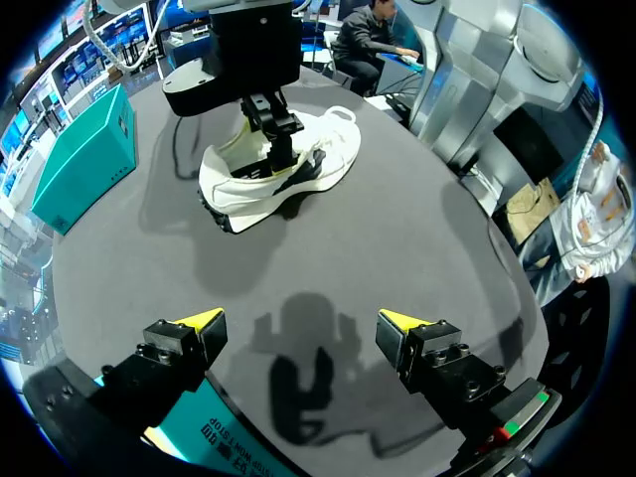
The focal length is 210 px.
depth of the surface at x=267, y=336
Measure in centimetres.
24.1 cm or so.
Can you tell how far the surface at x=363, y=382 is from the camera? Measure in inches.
The depth is 8.8 in.
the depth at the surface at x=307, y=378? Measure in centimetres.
Roughly 22.2 cm from the viewpoint.
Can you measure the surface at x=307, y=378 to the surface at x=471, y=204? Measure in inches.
Straight line: 18.4 in.
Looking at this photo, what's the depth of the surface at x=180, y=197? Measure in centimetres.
Estimated at 31.0 cm.
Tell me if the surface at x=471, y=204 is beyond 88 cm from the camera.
Nope.
